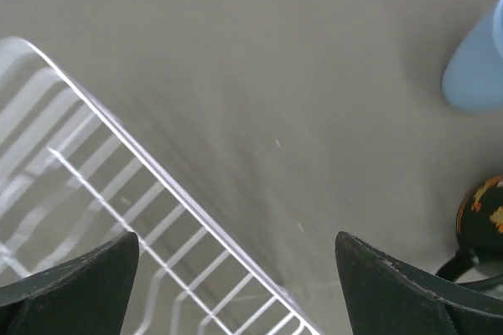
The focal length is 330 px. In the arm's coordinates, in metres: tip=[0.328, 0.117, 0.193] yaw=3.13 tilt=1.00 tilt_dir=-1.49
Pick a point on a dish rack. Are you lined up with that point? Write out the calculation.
Dish rack: pixel (66, 181)
Going straight down, the gripper lands at: (264, 236)
Gap right in the image ≈ -0.212 m
Gap up in the image ≈ 0.057 m
Image right, in the arm's axes = (cos(yaw), sin(yaw)) = (cos(3.13), sin(3.13)) = (-1.000, 0.012)
Image up, in the arm's axes = (-sin(yaw), cos(yaw)) = (-0.012, -1.000)
Move = gap right · image right + gap up · image up = -0.212 · (-1.000, 0.012) + 0.057 · (-0.012, -1.000) = (0.211, -0.060) m
Goal = tip + move = (0.328, 0.117) + (0.211, -0.060) = (0.539, 0.057) m
Distance to move = √(0.211² + (-0.060)²) = 0.219 m
Lined up (within 0.02 m)? 0.219 ≥ 0.02, so no
